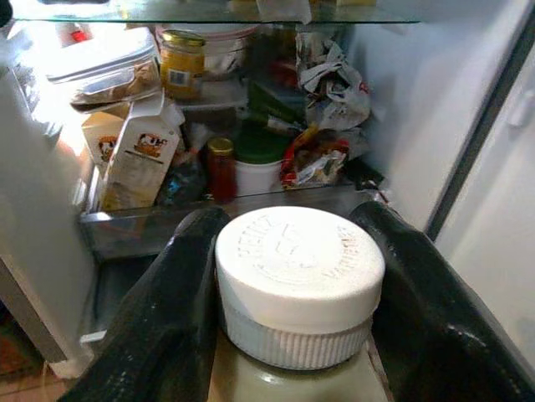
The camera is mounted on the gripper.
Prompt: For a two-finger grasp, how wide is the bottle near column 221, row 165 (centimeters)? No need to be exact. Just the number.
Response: 4

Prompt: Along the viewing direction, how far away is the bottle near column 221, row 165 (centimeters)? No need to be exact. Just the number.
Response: 51

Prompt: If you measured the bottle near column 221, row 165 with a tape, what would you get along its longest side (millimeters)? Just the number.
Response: 103

